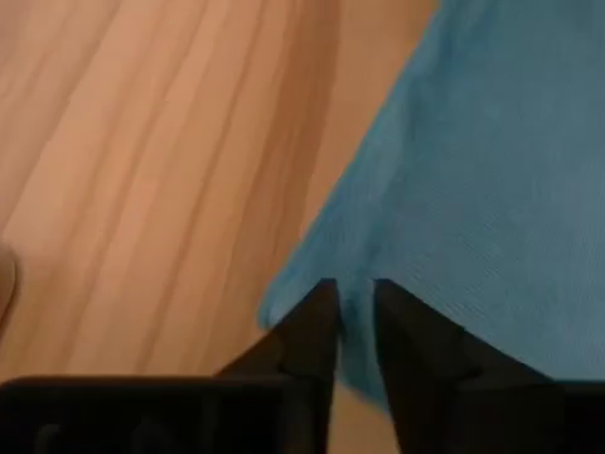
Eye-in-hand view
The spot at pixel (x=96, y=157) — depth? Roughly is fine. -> Roughly 0.21 m.
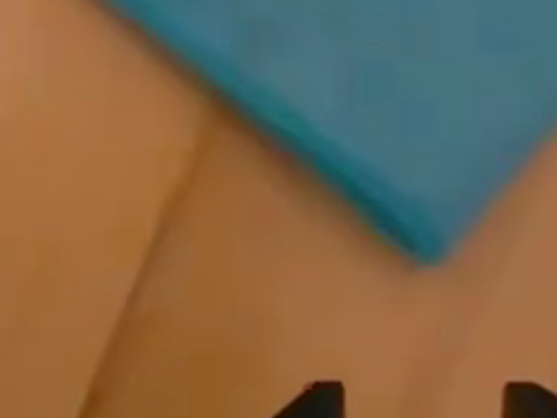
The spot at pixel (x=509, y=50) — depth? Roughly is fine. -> Roughly 0.21 m.
